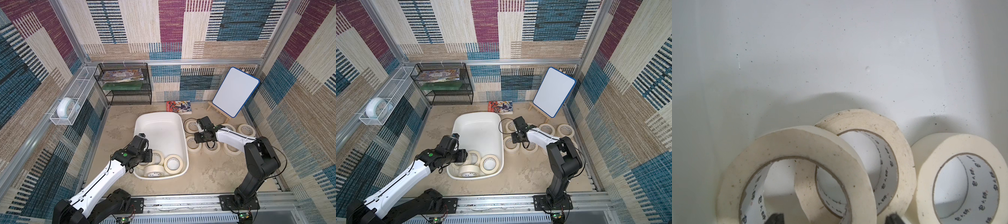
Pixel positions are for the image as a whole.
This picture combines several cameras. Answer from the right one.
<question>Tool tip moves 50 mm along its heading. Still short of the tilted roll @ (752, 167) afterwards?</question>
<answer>No</answer>
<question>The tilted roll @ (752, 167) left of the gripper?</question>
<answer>Yes</answer>
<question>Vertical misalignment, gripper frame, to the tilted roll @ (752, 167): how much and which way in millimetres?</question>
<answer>4 mm up</answer>
